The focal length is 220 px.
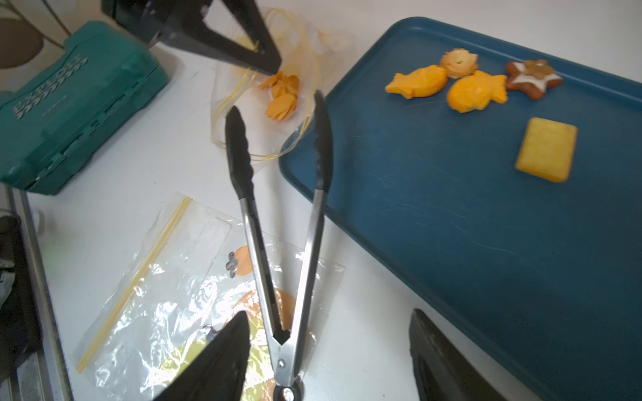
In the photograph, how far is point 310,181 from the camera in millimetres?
245

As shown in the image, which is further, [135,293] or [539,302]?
[135,293]

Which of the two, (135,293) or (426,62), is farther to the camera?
(426,62)

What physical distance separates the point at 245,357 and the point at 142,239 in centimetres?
25.6

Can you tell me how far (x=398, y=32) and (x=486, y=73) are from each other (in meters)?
0.131

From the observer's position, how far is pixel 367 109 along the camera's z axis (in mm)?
265

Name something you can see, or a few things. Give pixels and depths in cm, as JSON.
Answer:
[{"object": "green case", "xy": [69, 104], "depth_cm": 31.0}]

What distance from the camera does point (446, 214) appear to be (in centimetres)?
20.5

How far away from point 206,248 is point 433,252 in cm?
22.8

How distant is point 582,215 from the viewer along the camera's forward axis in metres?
0.186

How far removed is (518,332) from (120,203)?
439 millimetres

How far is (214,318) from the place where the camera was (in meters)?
0.213

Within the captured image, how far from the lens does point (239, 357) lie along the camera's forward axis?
8.5 centimetres

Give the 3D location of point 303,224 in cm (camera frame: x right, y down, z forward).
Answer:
(-2.3, 2.6, 23.2)

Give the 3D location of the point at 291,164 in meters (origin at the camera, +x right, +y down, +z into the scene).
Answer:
(-0.039, -0.035, 0.258)

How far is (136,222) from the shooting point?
277 mm

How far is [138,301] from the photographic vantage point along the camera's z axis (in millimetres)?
236

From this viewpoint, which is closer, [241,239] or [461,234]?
[461,234]
